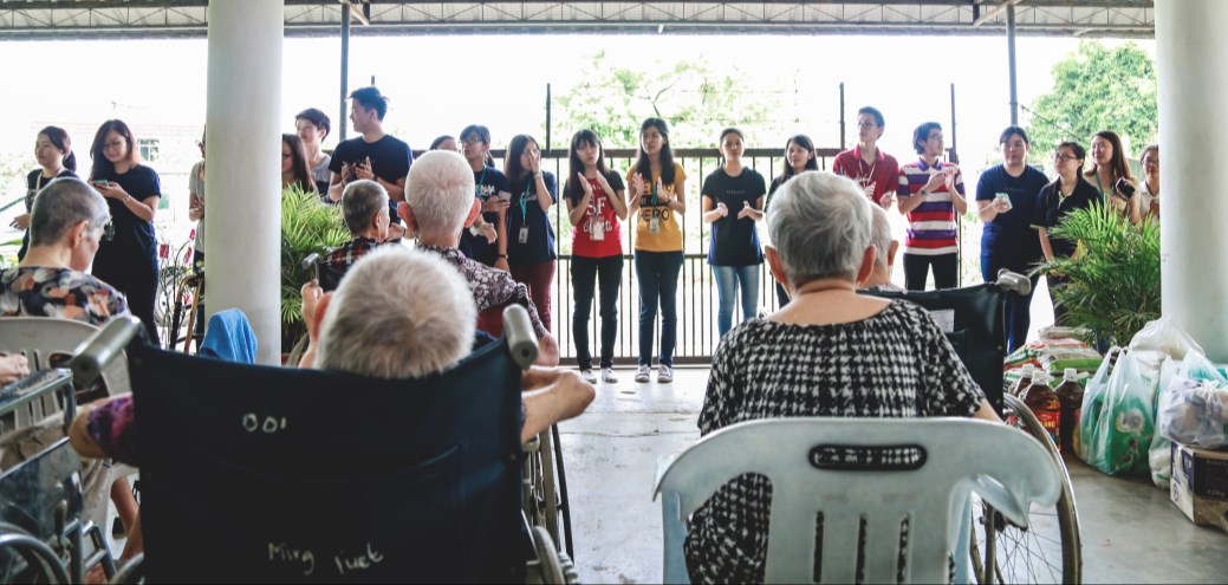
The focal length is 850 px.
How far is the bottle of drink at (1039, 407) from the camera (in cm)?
393.9
